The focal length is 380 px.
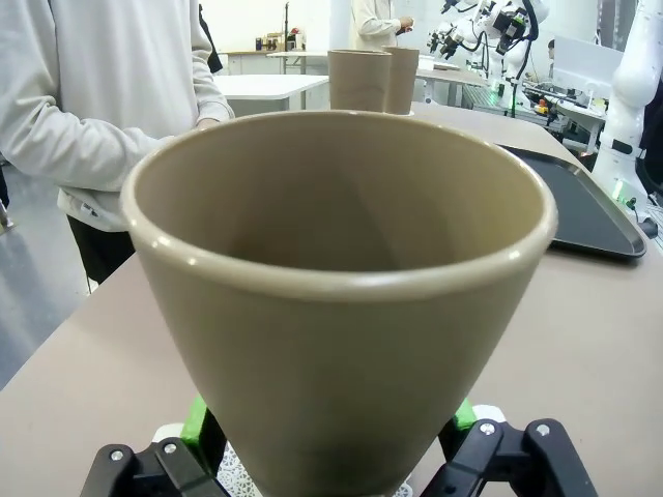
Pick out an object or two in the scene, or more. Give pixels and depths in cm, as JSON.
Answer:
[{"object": "cup", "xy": [342, 300], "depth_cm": 5.6}]

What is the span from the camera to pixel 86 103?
0.419 m

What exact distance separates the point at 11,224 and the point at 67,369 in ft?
9.343

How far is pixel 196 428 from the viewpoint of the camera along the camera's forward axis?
4.03 inches

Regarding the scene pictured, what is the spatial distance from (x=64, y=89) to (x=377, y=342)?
1.846ft

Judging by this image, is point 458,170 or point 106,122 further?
point 106,122

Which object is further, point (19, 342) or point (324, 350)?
point (19, 342)

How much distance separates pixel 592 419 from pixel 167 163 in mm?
266

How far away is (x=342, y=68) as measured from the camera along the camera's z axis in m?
0.440

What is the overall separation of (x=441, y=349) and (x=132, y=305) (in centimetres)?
27.4

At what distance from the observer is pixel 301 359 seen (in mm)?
63

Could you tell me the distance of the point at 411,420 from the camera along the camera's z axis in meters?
0.076

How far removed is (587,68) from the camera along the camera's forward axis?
1754mm

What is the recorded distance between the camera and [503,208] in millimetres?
84

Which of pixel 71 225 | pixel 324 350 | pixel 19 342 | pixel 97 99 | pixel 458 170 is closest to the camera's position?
pixel 324 350

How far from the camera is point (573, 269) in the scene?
327mm

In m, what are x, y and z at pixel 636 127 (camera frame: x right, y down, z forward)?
(0.751, -0.313, 0.670)

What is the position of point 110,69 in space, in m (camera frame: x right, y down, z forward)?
(-0.318, -0.264, 0.425)
